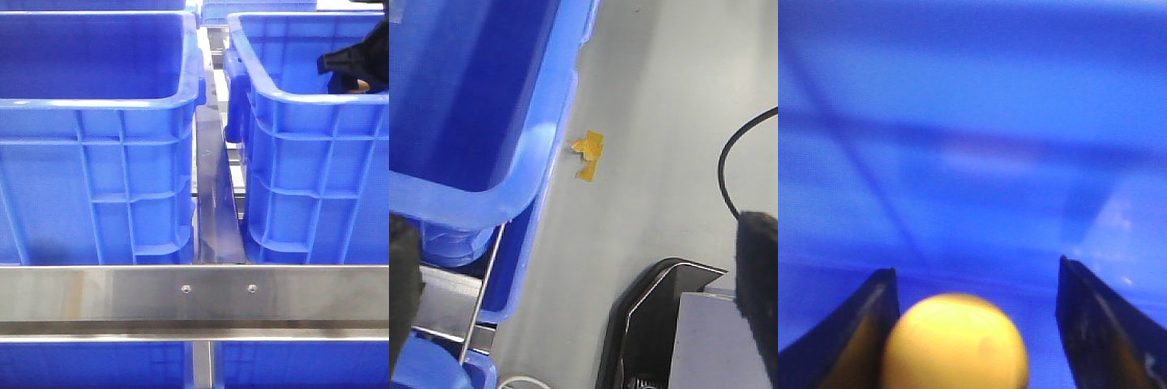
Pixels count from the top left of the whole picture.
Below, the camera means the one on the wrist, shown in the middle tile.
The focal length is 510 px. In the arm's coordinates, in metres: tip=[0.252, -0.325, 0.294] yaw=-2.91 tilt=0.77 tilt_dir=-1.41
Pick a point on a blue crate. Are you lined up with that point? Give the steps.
Blue crate: pixel (447, 61)
Where the gripper would land if it went straight down: (514, 350)
Error right in the picture: about -0.076 m
Error up in the picture: about 0.196 m
Picture right, in the arm's axes = (cos(yaw), sin(yaw)) = (cos(-2.91), sin(-2.91)) = (-0.973, -0.230)
Picture up, in the arm's axes = (-sin(yaw), cos(yaw)) = (0.230, -0.973)
Move = error right * picture right + error up * picture up = -0.076 * (-0.973, -0.230) + 0.196 * (0.230, -0.973) = (0.119, -0.173) m
Target = tip + move = (0.252, -0.325) + (0.119, -0.173) = (0.371, -0.498) m
Length of the move = sqrt(0.119^2 + (-0.173)^2) = 0.210 m
Lined up (within 0.02 m)? 0.210 >= 0.02, so no
